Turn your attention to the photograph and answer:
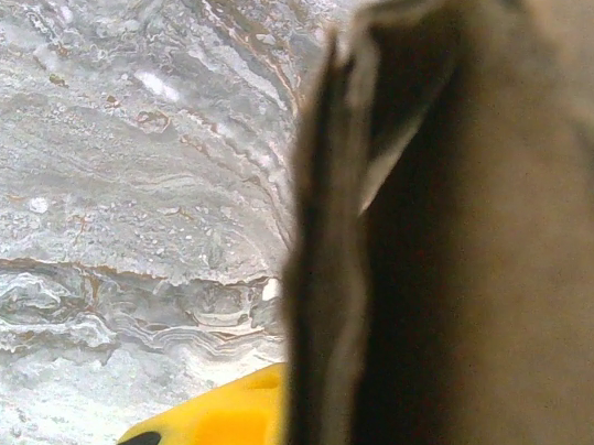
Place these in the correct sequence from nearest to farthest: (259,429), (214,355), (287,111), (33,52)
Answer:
(259,429) < (33,52) < (214,355) < (287,111)

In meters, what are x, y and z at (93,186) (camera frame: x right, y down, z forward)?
(-0.139, -0.024, 0.294)

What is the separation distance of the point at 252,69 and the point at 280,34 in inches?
1.58

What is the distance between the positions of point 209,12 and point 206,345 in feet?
0.832

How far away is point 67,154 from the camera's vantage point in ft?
0.942

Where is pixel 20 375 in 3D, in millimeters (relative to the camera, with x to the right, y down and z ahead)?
(-178, 98, 278)

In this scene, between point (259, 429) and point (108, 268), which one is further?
point (108, 268)

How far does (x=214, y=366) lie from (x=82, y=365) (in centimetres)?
9.3

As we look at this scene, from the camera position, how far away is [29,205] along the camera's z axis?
27.8 centimetres

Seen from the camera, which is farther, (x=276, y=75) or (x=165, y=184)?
(x=276, y=75)

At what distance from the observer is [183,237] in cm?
32.2

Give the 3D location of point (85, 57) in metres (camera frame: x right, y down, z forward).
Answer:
(-0.143, -0.111, 0.290)

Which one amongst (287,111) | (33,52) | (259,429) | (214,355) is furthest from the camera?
(287,111)

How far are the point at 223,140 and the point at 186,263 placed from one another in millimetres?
98

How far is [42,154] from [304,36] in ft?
0.726

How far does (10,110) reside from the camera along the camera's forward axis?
27.2cm

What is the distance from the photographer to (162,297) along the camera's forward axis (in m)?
0.316

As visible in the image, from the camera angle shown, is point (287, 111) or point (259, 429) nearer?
point (259, 429)

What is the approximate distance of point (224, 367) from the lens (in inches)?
13.30

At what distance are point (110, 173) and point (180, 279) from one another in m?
0.090

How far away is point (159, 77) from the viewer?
1.023 feet

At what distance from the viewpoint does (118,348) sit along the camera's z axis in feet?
0.996

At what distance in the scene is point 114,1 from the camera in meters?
0.297
